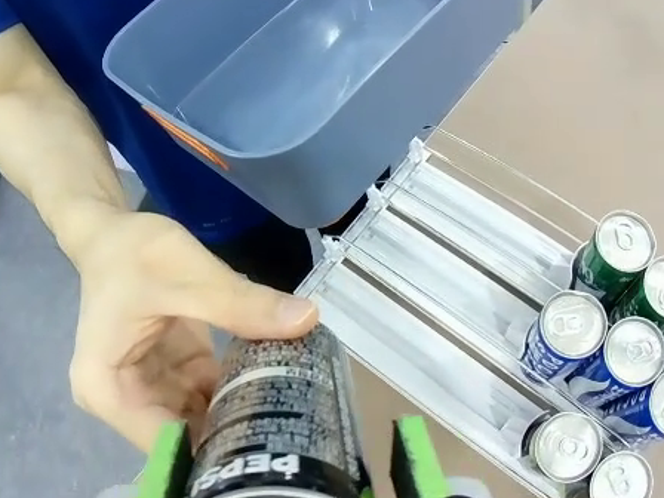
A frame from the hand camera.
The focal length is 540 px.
What's the distance from my viewpoint to pixel (611,135)?
A) 106.6 cm B) 56.0 cm C) 203.0 cm D) 386.4 cm
Answer: B) 56.0 cm
Between pixel (424,306) and pixel (98,154), what's the distance?
A) 34.3 cm B) 16.0 cm
Answer: A) 34.3 cm
which of pixel (424,306) and pixel (309,461) does the camera see from farther away
A) pixel (309,461) B) pixel (424,306)
Answer: B) pixel (424,306)
Please compare pixel (598,209) and pixel (98,154) and say which is nearer to the camera.
A) pixel (98,154) B) pixel (598,209)
Answer: A) pixel (98,154)
what is distance of pixel (515,206) to the camera
A) 109.5 cm B) 217.0 cm C) 55.2 cm
Answer: C) 55.2 cm
Give the 3D distance separating pixel (515,206) and pixel (611,135).
A) 23.7 cm B) 15.9 cm
Answer: B) 15.9 cm
